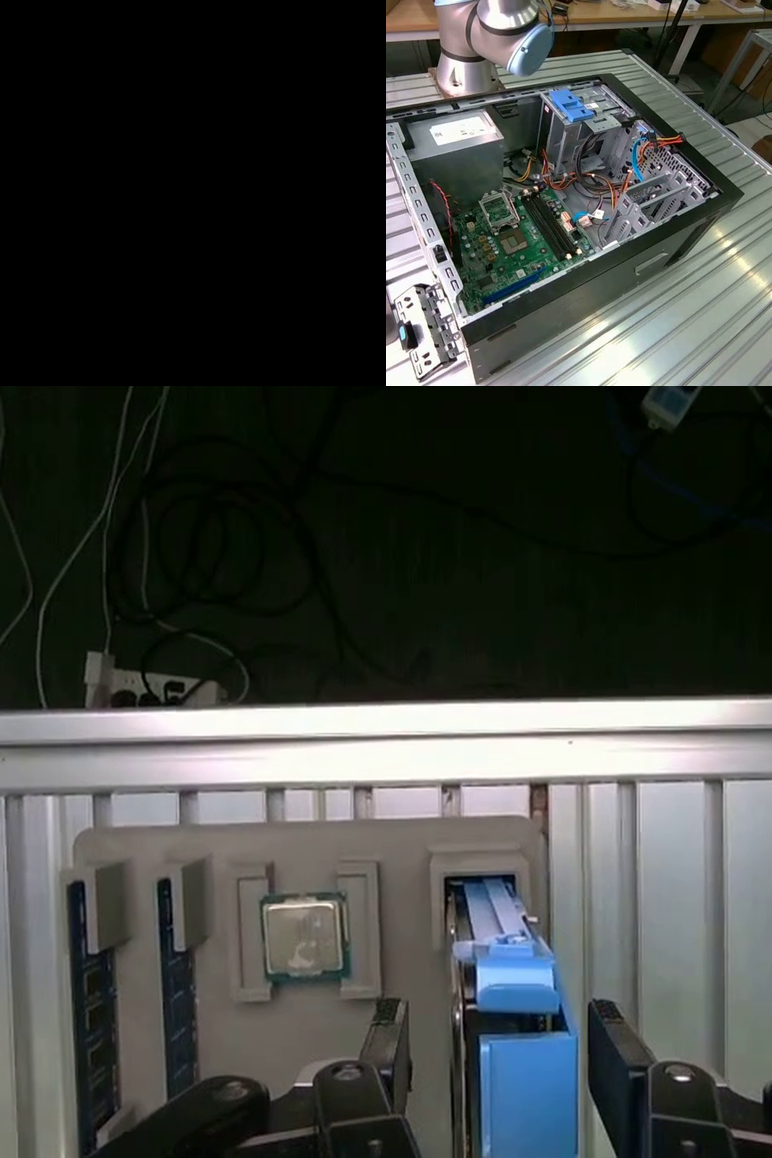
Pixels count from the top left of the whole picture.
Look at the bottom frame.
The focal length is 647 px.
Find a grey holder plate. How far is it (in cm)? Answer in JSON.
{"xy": [399, 849], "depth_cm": 28.4}
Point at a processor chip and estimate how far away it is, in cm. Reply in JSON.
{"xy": [303, 938], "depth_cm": 27.2}
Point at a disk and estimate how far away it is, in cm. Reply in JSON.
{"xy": [503, 1029], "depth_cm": 13.8}
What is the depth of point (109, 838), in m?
0.283
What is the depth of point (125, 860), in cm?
28.2
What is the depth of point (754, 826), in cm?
29.3
